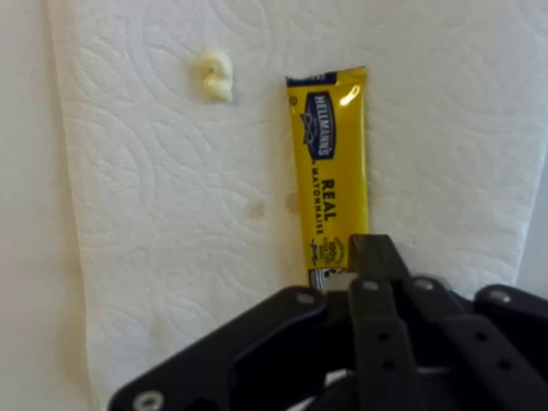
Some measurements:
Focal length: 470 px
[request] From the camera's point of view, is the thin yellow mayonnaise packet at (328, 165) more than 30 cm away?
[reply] no
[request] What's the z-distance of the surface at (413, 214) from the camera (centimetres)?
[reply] roughly 18.2 cm
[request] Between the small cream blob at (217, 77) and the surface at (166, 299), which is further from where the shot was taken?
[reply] the surface at (166, 299)
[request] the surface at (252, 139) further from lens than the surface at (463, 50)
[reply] yes
